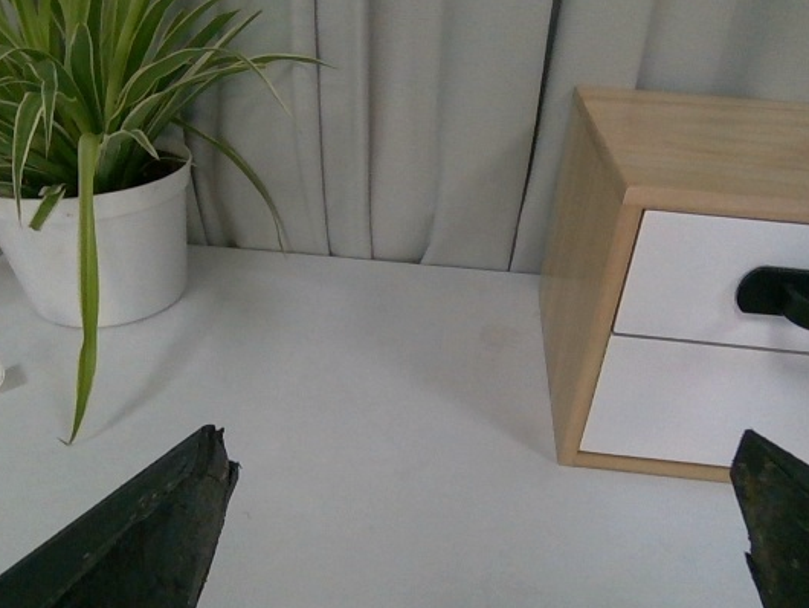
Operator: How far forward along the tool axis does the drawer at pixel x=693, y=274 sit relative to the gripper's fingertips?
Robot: ~23.5 cm.
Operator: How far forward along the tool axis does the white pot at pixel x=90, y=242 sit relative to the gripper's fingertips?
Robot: ~31.6 cm.
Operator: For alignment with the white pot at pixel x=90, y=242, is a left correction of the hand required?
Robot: Yes.
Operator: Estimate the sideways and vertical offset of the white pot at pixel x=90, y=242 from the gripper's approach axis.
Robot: 23.3 cm left / 8.3 cm down.
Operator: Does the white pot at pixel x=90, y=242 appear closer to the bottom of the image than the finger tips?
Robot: No.
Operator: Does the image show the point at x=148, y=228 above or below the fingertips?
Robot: Above.
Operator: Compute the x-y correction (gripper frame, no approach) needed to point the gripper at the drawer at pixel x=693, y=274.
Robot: 14.6 cm right / 7.1 cm down.
